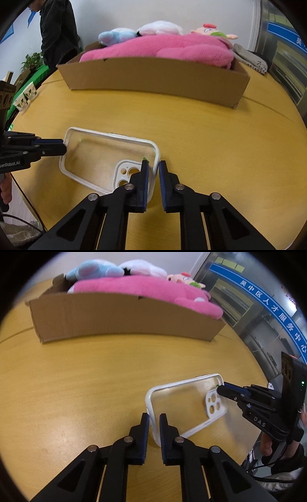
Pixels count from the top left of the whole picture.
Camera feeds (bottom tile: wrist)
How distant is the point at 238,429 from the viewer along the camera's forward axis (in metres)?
0.20

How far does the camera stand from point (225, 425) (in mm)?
193

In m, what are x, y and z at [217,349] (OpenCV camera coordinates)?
(0.212, -0.116, 0.336)

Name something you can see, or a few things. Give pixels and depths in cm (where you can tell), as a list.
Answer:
- cardboard box [125, 317]: 17.4 cm
- yellow table [77, 377]: 14.3 cm
- pink plush [145, 290]: 17.6 cm
- clear phone case [184, 403]

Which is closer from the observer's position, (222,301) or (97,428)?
(97,428)

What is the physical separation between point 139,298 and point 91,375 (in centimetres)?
13.7

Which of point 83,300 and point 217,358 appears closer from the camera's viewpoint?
point 83,300

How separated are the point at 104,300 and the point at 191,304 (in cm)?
18.3

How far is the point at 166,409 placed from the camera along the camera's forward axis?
0.16 m

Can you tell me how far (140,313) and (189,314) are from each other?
0.320 ft

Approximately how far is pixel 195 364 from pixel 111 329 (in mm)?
186

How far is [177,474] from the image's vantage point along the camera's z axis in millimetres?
126

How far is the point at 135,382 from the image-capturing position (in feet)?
0.56

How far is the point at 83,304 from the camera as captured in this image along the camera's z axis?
0.381 ft

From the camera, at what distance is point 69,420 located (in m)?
0.11

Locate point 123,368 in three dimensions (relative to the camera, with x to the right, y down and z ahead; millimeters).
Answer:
(-45, -26, 177)

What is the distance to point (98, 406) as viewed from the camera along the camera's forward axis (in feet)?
0.44

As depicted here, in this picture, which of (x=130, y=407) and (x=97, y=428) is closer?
(x=97, y=428)
